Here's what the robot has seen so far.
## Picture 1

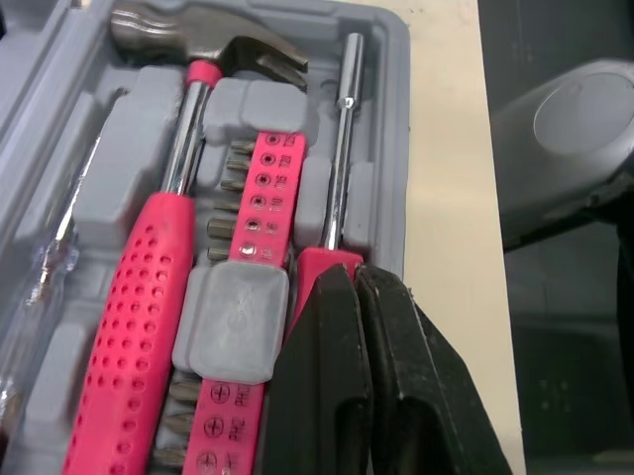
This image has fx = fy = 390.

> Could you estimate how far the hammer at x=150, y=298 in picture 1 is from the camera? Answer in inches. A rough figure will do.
approx. 4 in
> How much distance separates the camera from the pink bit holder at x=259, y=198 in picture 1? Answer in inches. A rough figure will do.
approx. 5 in
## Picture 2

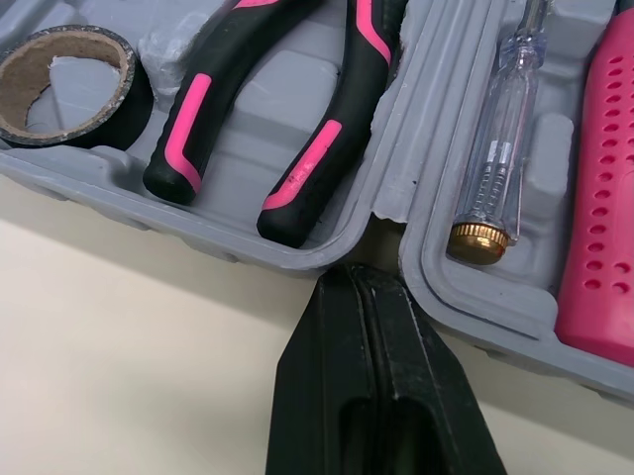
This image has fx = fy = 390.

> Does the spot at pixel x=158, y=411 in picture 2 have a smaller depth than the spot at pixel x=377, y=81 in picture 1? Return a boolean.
true
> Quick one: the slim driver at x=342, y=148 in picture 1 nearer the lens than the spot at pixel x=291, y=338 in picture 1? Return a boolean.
false
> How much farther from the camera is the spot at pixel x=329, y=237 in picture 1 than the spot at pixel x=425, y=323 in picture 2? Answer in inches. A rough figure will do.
2 in
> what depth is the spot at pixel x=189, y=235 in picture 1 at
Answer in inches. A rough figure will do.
approx. 5 in
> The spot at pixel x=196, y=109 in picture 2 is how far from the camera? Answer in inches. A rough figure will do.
approx. 4 in
